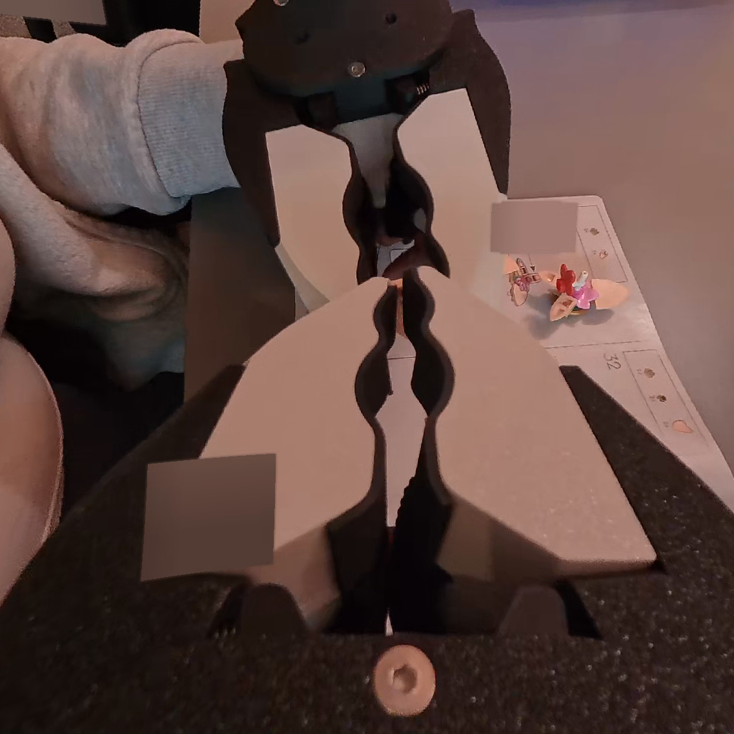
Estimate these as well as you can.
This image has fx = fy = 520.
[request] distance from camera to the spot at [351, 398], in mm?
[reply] Around 89 millimetres
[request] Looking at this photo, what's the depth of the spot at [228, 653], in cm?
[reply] Around 5.5 centimetres
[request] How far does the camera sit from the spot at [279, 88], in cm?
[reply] Around 16.7 centimetres
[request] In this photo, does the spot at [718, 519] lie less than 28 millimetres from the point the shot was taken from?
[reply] No
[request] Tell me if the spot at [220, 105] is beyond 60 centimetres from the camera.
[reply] No
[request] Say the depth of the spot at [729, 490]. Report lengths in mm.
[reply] Around 205 millimetres
